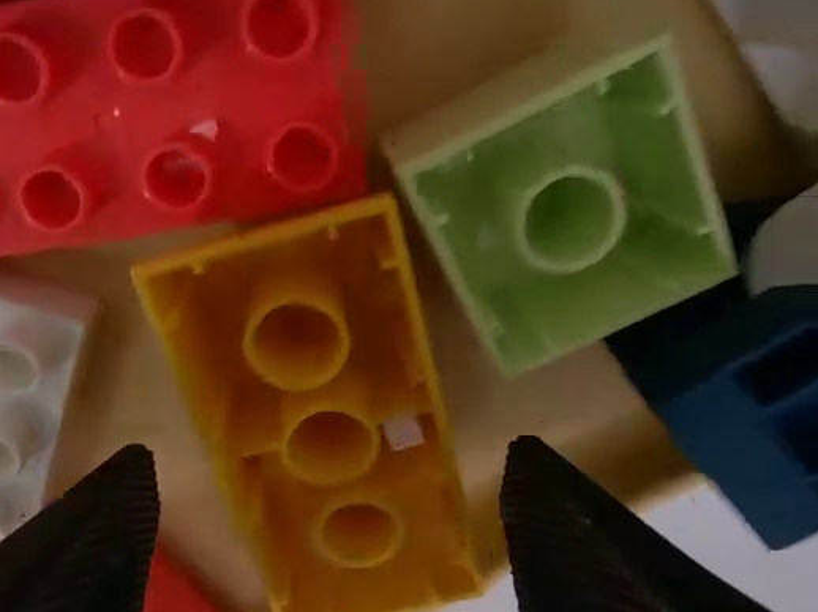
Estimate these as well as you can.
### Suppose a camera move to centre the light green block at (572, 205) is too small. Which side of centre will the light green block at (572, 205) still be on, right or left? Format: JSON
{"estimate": "right"}

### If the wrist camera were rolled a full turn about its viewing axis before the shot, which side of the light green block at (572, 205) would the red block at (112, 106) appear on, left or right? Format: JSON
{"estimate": "left"}

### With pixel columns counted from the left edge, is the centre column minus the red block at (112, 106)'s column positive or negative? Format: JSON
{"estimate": "positive"}

